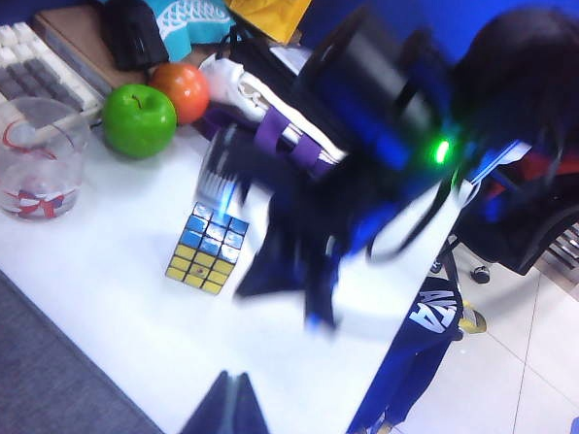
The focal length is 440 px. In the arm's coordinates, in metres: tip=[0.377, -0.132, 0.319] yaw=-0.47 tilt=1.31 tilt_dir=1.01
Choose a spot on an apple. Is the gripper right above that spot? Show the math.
Apple: at (139, 118)
Going straight down, the gripper lands: below the image
Gap right in the image ≈ -0.075 m
Gap up in the image ≈ 0.352 m
Image right, in the arm's axes = (cos(yaw), sin(yaw)) = (cos(-0.47), sin(-0.47)) = (0.892, -0.453)
Image up, in the arm's axes = (-sin(yaw), cos(yaw)) = (0.453, 0.892)
Move = gap right × image right + gap up × image up = -0.075 × (0.892, -0.453) + 0.352 × (0.453, 0.892) = (0.093, 0.348) m
New position = tip + move = (0.377, -0.132) + (0.093, 0.348) = (0.470, 0.216) m
Distance to move = √(0.093² + 0.348²) = 0.360 m
Lined up (within 0.02 m)? 0.360 ≥ 0.02, so no
